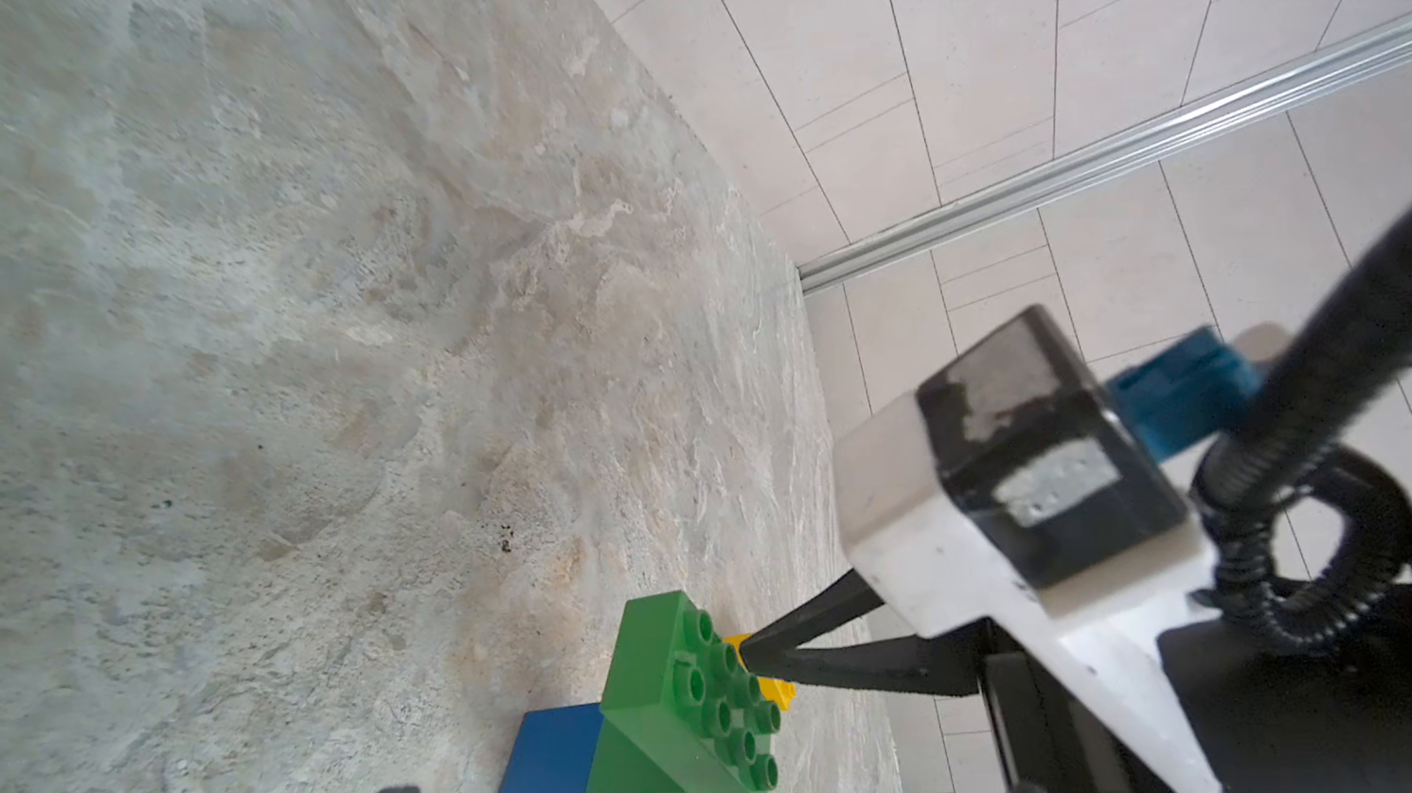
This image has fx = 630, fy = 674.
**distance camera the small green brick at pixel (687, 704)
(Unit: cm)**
About 16.1 cm

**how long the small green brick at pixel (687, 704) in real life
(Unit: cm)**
About 5.9 cm

